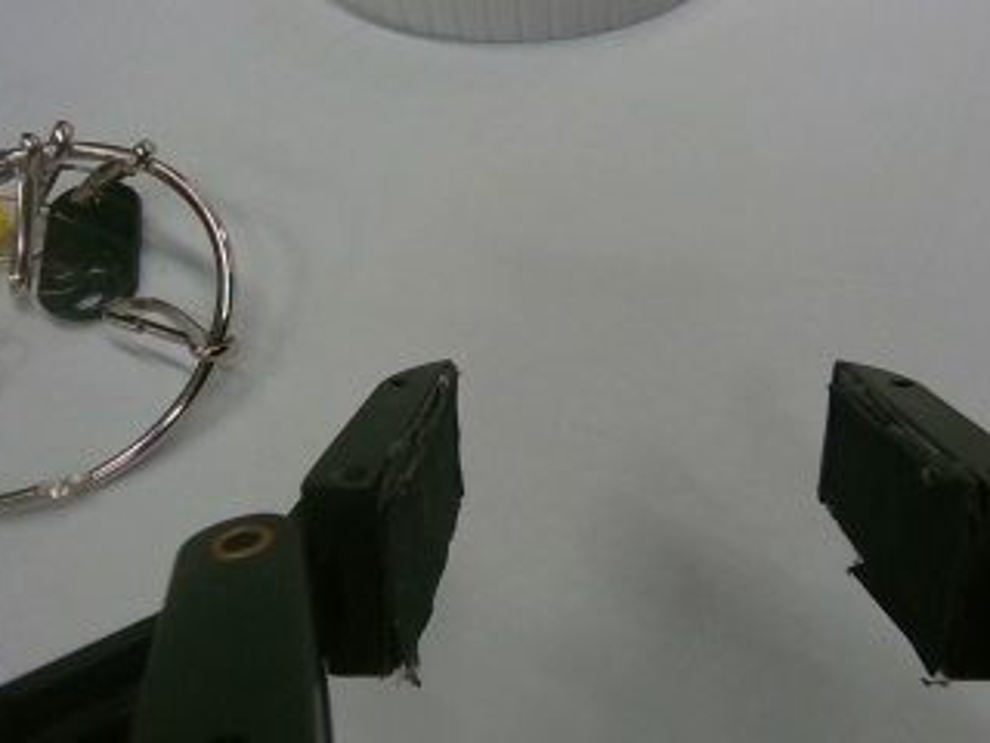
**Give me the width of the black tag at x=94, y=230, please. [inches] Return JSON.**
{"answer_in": 0.9}

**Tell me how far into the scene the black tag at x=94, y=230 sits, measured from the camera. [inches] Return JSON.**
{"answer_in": 6.8}

